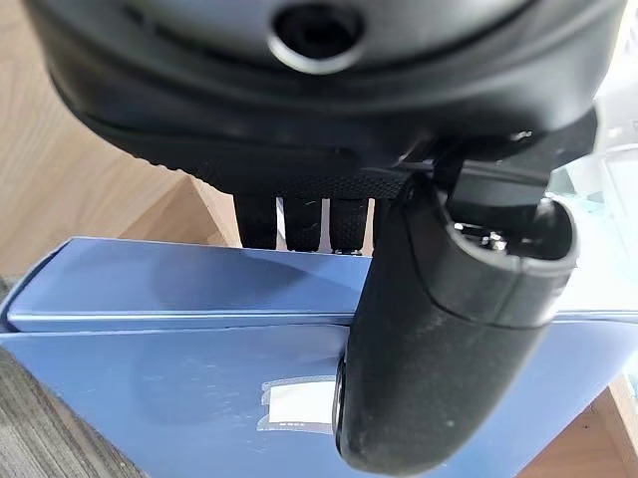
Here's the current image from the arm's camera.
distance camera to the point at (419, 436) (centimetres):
7.1
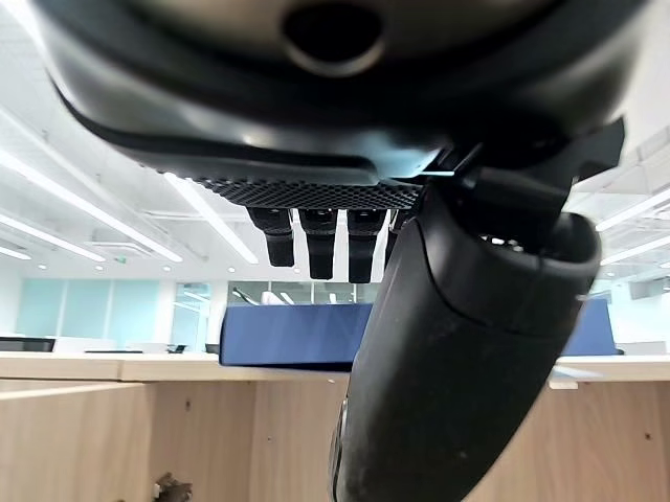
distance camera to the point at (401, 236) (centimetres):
6.9
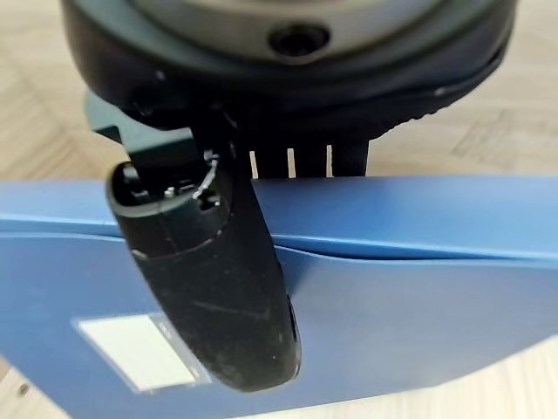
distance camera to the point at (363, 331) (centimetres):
11.9
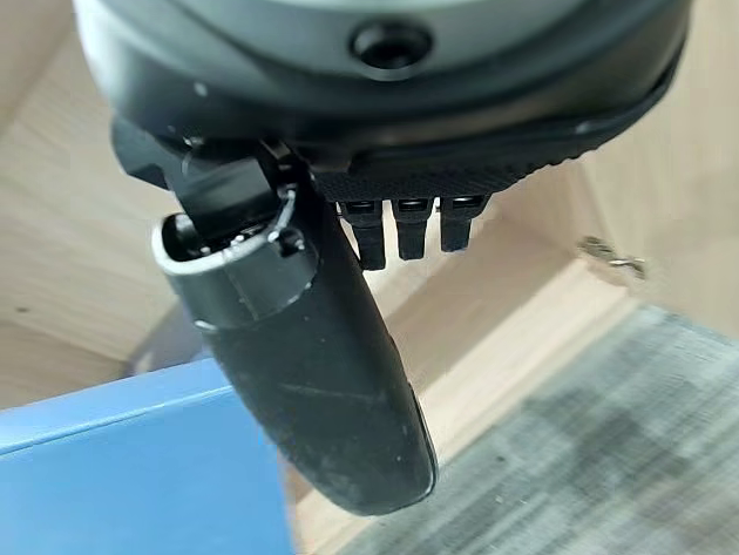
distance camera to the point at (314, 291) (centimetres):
6.1
